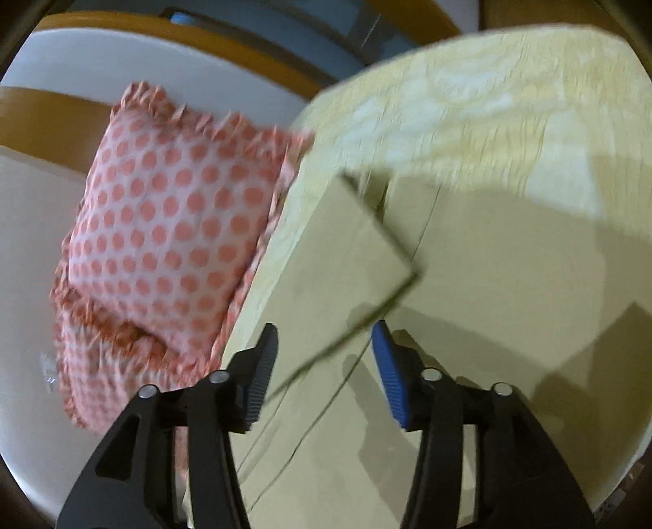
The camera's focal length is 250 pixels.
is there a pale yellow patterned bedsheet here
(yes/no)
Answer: yes
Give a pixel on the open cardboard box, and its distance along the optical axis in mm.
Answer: I don't see the open cardboard box anywhere in the frame.
